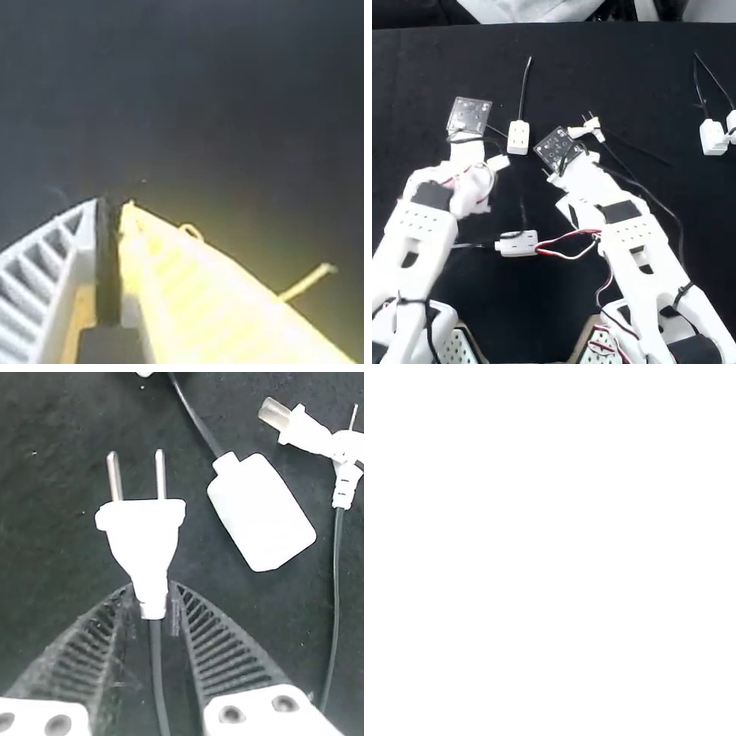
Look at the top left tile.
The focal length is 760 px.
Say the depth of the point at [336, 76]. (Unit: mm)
193 millimetres.

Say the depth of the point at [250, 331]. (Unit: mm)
93 millimetres.

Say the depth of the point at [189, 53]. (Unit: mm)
191 millimetres.

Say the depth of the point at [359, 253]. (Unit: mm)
191 millimetres.

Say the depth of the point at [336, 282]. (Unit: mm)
191 millimetres.

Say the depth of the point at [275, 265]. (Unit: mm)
190 millimetres.

